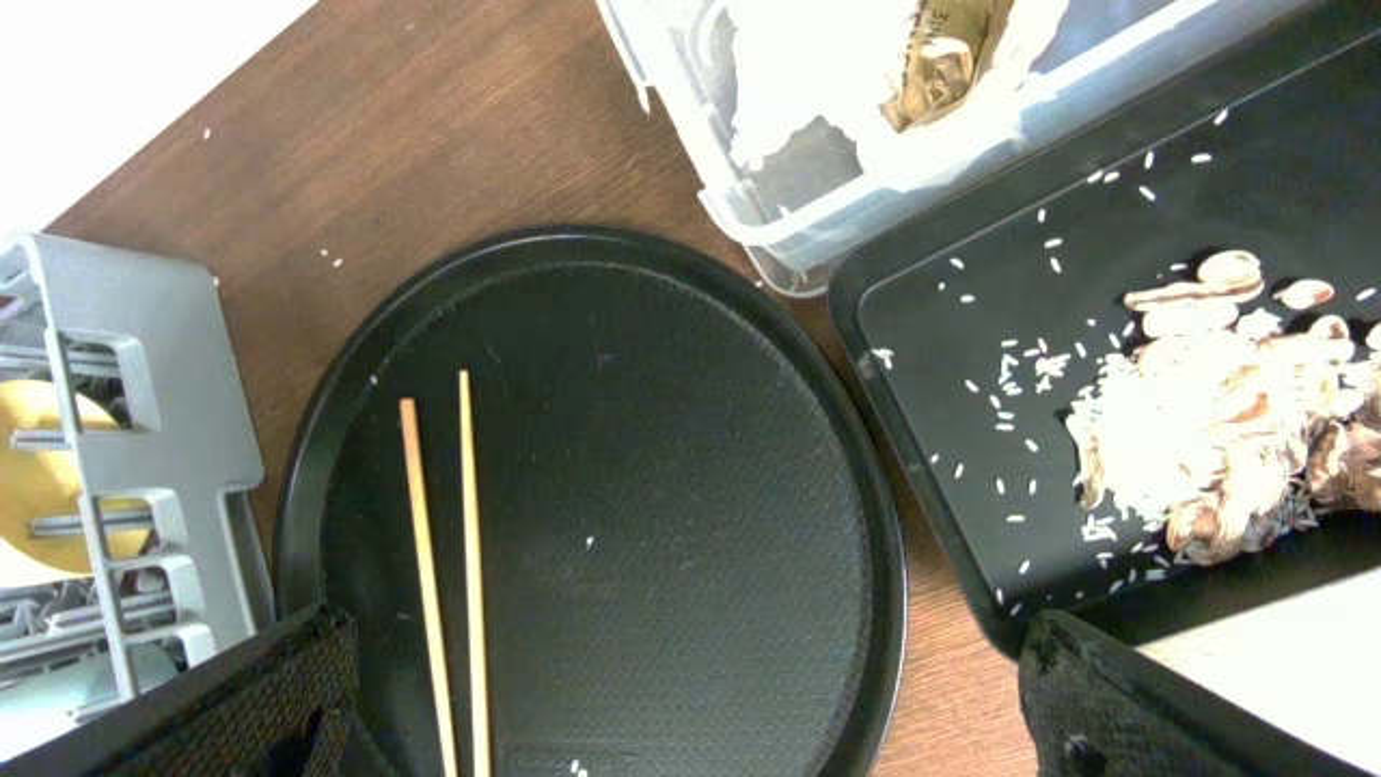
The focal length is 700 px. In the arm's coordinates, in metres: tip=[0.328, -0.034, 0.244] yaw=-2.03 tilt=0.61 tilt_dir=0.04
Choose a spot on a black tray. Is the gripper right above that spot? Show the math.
Black tray: pixel (698, 575)
Spot straight below the gripper: (852, 509)
Error right in the picture: about -0.076 m
Error up in the picture: about -0.035 m
Picture right, in the arm's axes = (cos(yaw), sin(yaw)) = (cos(-2.03), sin(-2.03)) = (-0.443, -0.896)
Picture up, in the arm's axes = (-sin(yaw), cos(yaw)) = (0.896, -0.443)
Move = error right * picture right + error up * picture up = -0.076 * (-0.443, -0.896) + (-0.035) * (0.896, -0.443) = (0.002, 0.084) m
Goal = tip + move = (0.328, -0.034) + (0.002, 0.084) = (0.330, 0.050) m
Distance to move = sqrt(0.002^2 + 0.084^2) = 0.084 m
Lined up (within 0.02 m)? 0.084 >= 0.02, so no
